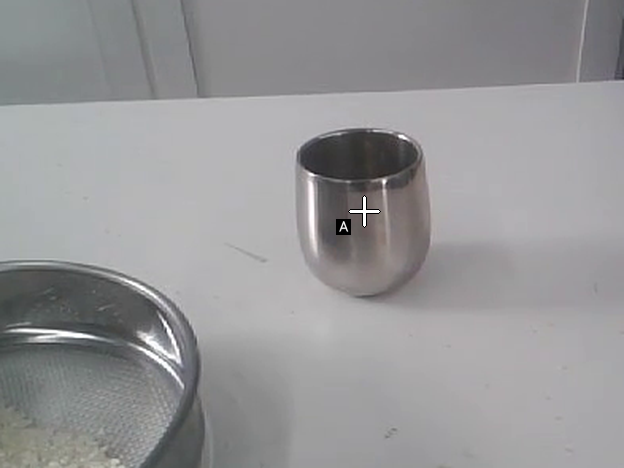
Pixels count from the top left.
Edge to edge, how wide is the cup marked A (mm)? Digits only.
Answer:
71
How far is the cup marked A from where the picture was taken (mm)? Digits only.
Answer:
397
